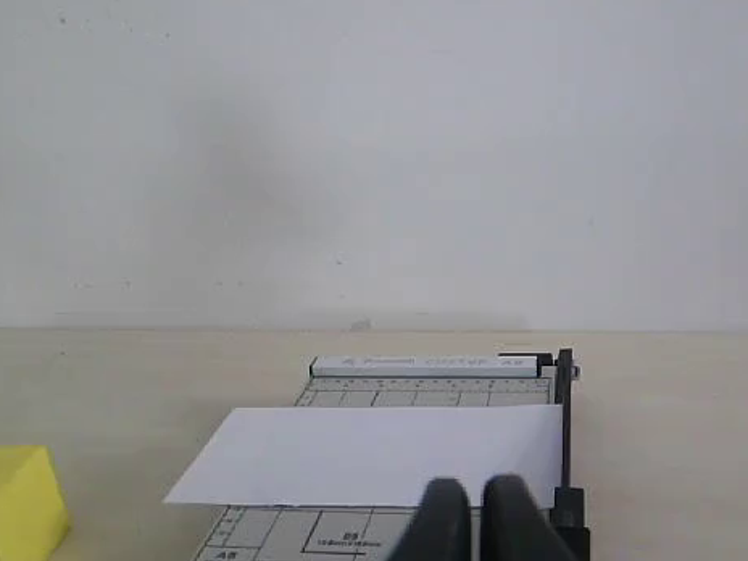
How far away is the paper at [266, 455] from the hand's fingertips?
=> around 15.1 inches
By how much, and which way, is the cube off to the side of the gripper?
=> 9.6 inches left
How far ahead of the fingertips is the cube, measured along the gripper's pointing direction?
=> around 10.6 inches
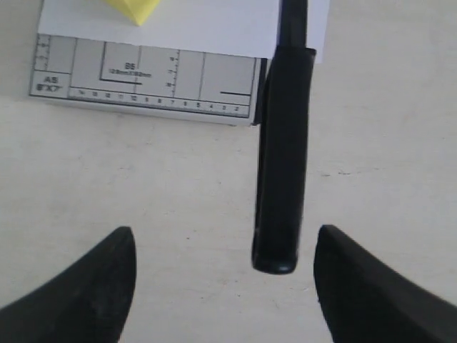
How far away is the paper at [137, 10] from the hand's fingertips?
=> around 8.0 inches
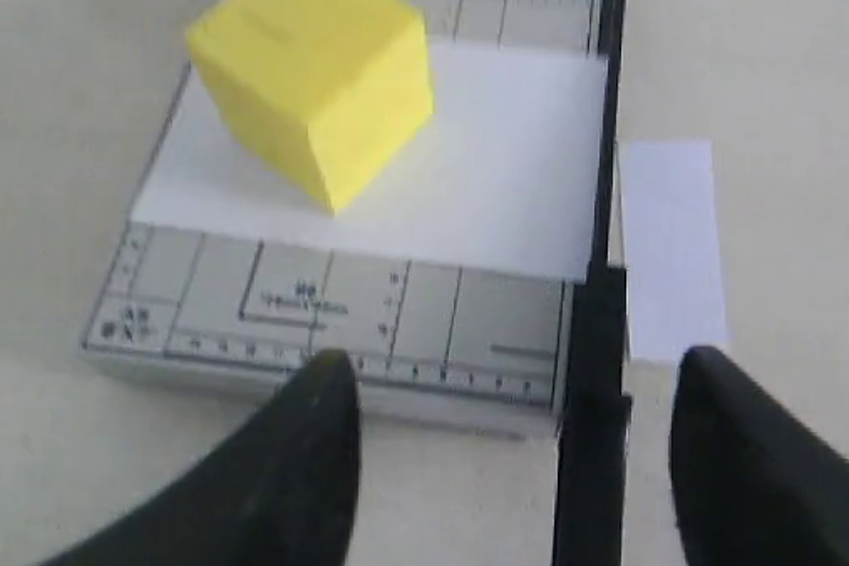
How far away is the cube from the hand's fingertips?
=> around 7.7 inches
